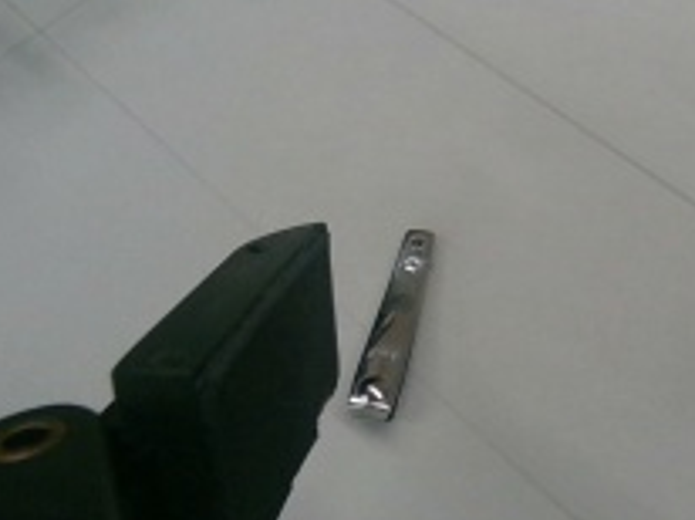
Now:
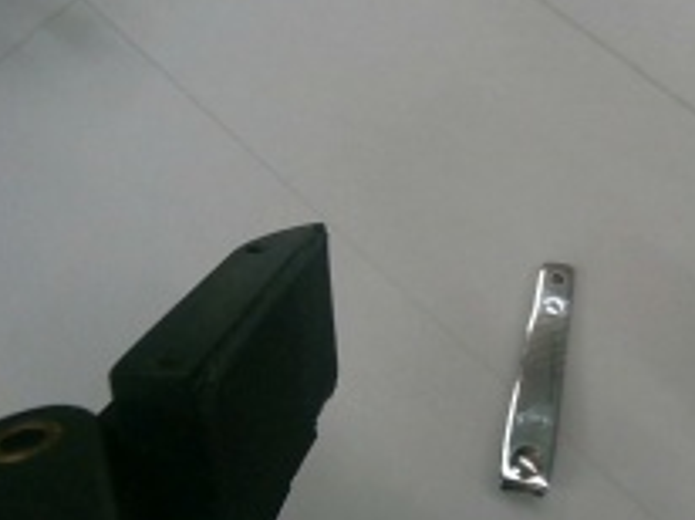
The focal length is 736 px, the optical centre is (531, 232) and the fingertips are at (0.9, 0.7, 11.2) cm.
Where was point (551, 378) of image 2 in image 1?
[406, 325]
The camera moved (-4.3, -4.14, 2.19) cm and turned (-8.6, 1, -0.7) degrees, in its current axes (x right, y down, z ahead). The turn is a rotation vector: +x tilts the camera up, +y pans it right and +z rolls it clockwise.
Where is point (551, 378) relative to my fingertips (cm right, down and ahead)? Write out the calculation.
In image 1: (406, 325)
Lens distortion: small
Without the rotation = (406, 325) rotated by (8.6, -1, 0.7) degrees = (393, 213)
Disparity in y = 213 - 378 = -165 px
Pixels from centre = 213 - 232 = -19 px
Depth = (focal length × move down - pixels from centre × move ahead) / disparity = (736 × (-4.14) - (-19) × 2.19) / (-165) = (-3047.04 - (-41.61)) / (-165) = -3005.43 / (-165) = 18.2 cm
Right of the camera = (x - centre x) × depth / focal length = (551 - 531) × 18.2 / 736 = 0.5 cm
Down from the camera = (y - centre y) × depth / focal length = (378 - 232) × 18.2 / 736 = 3.6 cm
Offset = (right, down, depth) - fingertips = (0.5, 3.6, 18.2) - (0.9, 0.7, 11.2) = (-0.4, 2.9, 7.0) cm
Between the fingers? no
